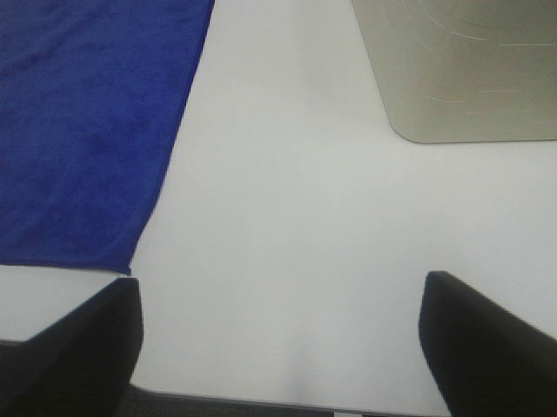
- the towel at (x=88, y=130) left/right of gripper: left
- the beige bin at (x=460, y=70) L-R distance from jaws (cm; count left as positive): -13.1
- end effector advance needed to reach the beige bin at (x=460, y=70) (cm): 21.2
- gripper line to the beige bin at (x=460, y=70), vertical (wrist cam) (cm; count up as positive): +4.3
